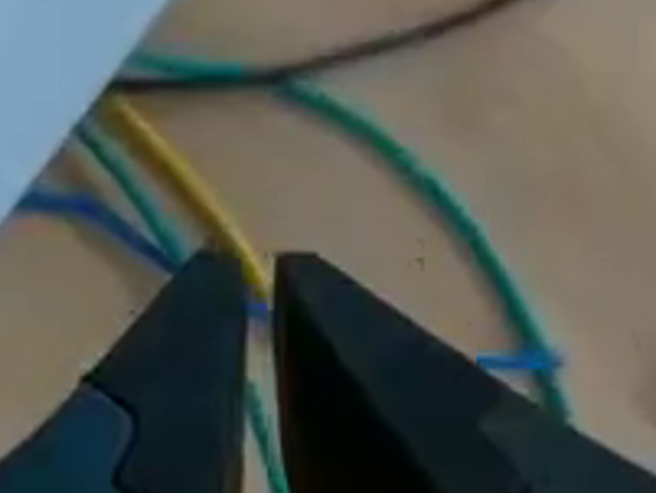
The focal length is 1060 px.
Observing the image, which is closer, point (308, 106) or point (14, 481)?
point (14, 481)

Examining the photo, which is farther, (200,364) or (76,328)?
(76,328)

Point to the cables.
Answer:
[396, 40]

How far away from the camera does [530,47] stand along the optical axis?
175 mm

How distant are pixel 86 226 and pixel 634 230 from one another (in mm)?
89

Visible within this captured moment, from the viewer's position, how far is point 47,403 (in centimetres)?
16.7

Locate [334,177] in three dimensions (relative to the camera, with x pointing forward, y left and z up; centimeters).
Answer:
(17.1, 0.0, 1.1)

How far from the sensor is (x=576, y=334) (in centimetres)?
18.2

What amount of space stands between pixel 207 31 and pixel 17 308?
53 millimetres

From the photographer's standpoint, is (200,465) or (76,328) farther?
(76,328)

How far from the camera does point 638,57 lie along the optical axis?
178 mm

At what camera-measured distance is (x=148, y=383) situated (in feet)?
0.244

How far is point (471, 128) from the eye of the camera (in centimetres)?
17.5

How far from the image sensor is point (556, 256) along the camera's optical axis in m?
0.180

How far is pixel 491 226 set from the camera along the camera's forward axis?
177 millimetres

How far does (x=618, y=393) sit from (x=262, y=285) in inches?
3.95

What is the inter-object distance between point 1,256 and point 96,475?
0.109m

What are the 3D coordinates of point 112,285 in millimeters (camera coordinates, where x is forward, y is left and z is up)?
(167, 34, -6)
